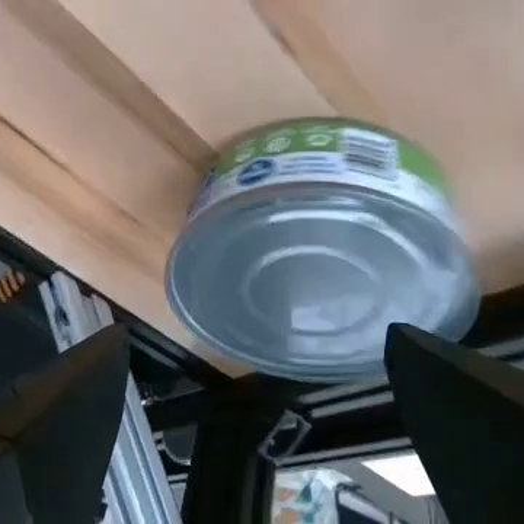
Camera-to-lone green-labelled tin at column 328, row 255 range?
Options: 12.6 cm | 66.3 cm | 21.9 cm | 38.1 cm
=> 12.6 cm
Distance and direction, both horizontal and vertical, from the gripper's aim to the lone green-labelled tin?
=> right: 1.8 cm, then up: 1.3 cm
